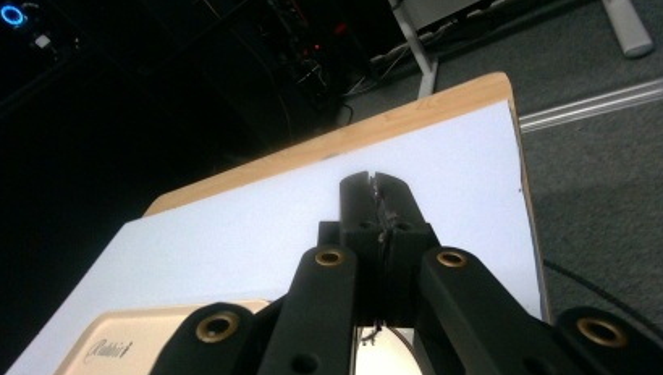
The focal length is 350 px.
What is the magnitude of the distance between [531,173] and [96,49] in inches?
60.81

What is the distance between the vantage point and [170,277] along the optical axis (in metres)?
0.501

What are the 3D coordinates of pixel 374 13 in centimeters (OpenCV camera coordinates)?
(24.5, -98.9, 198.7)

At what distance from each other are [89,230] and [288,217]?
3.645 feet

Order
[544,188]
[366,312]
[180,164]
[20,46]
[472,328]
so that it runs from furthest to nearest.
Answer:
[180,164], [20,46], [544,188], [366,312], [472,328]

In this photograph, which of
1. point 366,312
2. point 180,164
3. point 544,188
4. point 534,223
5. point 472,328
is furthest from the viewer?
point 180,164

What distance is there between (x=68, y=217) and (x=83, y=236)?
7.9 centimetres

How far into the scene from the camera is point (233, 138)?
5.612 feet

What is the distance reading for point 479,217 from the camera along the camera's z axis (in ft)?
0.913

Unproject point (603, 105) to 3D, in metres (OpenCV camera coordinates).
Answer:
(0.833, -0.250, 1.055)

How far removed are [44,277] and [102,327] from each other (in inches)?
31.06

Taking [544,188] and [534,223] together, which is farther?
[544,188]

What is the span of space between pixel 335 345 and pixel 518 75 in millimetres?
1591

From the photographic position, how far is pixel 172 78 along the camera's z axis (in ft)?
4.981

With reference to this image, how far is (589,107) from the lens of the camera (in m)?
1.082

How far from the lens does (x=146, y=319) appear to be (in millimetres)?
454

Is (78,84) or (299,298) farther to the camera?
(78,84)

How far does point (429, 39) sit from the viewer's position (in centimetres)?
203.3

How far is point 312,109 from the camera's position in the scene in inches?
71.01

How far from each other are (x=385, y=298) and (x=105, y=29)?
1.622 m

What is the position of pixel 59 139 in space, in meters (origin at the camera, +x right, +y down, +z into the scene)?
(-0.933, -0.164, 1.207)

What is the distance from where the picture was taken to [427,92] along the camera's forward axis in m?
1.607

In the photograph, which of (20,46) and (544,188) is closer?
(544,188)
